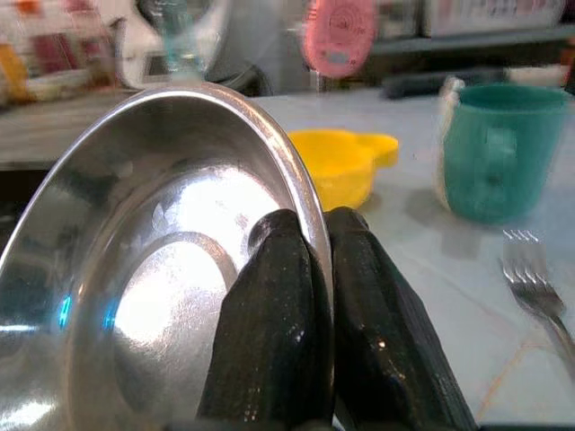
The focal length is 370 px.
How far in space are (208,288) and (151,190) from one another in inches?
2.26

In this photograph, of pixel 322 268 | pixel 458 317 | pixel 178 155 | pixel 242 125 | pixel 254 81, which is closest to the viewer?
pixel 322 268

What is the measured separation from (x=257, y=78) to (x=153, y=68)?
0.29 m

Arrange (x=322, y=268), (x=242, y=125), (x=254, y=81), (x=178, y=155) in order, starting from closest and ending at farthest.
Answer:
1. (x=322, y=268)
2. (x=242, y=125)
3. (x=178, y=155)
4. (x=254, y=81)

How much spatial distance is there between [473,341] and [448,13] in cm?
63.6

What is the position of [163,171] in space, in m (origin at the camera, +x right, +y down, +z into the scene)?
(-0.052, -0.016, 0.157)

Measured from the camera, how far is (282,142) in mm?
92

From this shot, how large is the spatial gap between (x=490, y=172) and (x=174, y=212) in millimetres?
195

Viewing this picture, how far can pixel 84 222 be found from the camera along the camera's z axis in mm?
164

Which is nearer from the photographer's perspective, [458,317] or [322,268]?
[322,268]

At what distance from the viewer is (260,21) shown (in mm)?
1047

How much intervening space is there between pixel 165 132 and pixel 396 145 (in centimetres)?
20.3

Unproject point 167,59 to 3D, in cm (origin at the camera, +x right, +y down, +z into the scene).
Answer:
(-23.9, -30.8, 74.3)

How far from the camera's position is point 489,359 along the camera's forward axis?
17.5 cm

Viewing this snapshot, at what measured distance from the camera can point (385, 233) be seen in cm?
27.7

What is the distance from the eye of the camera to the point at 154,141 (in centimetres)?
14.5

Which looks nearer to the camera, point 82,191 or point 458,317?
point 82,191

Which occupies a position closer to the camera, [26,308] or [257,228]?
[257,228]

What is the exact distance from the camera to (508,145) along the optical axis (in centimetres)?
21.9

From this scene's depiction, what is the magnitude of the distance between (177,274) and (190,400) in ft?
0.15

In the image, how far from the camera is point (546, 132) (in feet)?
0.71

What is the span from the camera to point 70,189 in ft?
0.51

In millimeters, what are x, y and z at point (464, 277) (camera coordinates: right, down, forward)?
(113, 42, 225)
